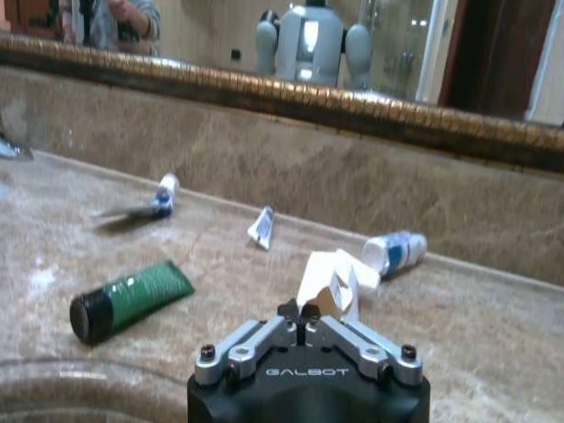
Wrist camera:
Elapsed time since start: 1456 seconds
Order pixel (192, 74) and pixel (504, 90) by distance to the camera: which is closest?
Pixel (192, 74).
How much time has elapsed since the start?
1456 seconds
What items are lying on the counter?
Several tubes and a crumpled white paper
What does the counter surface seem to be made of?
It seems to be made of polished brown stone, such as marble.
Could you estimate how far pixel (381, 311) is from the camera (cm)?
31.8 cm.
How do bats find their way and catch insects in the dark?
Many bats use echolocation, making high-pitched calls and listening for the echoes.
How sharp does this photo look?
It is somewhat soft and blurry, with little fine detail.
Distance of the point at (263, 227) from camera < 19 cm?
No.
